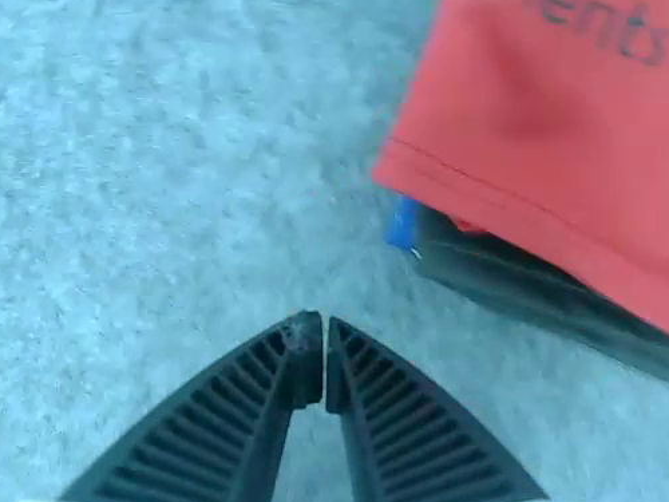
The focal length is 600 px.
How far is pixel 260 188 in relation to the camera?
26.5 cm

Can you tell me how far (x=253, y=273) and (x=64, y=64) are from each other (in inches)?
4.69

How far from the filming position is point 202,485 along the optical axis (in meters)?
0.088

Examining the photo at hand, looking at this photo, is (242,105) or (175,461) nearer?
(175,461)

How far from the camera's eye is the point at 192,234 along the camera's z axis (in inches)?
10.43

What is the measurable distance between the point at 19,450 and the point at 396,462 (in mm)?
232

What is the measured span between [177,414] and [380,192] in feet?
0.590

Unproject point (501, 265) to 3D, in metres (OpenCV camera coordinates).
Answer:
(0.060, 0.005, 0.216)

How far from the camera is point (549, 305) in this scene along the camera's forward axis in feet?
0.700

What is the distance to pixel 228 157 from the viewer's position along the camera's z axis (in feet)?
0.865

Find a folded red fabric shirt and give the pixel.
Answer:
(618, 111)

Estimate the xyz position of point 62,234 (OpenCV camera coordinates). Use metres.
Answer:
(-0.116, -0.007, 0.264)

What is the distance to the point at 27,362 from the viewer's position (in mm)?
266

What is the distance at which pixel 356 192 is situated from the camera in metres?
0.265

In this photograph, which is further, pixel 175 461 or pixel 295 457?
pixel 295 457

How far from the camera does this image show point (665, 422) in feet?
0.895

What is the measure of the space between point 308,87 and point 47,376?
16.7cm
